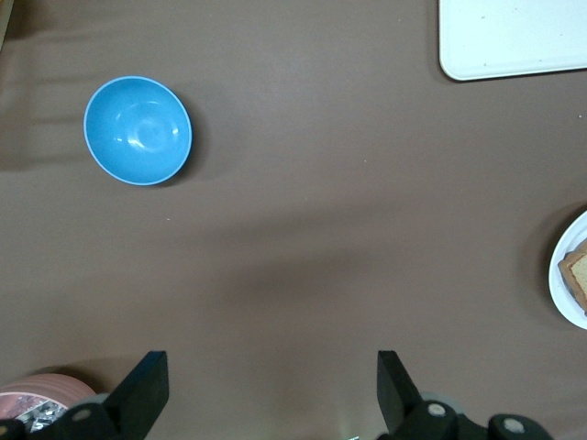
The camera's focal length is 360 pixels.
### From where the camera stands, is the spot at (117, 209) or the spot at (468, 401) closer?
The spot at (117, 209), by the look of it.

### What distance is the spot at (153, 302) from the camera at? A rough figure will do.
It's roughly 56 cm from the lens.

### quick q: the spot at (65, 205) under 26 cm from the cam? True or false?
false

